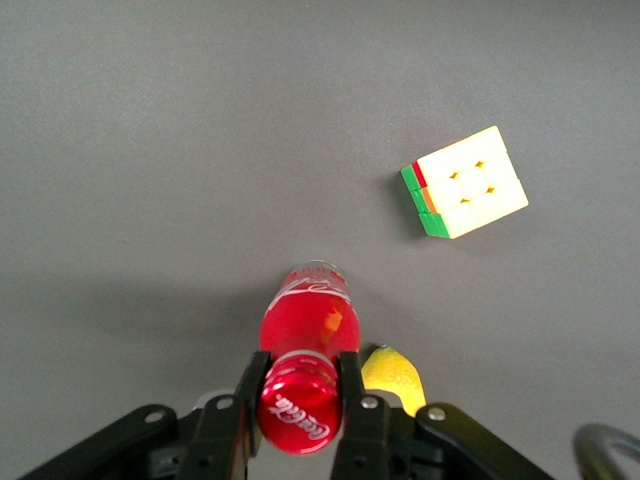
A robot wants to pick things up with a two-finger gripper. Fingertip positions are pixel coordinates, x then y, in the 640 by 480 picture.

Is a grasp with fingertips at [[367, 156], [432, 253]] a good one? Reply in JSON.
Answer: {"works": false, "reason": "slips"}

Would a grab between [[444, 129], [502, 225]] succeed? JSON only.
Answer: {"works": true}

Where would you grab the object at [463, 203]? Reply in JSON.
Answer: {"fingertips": [[430, 136], [479, 234]]}

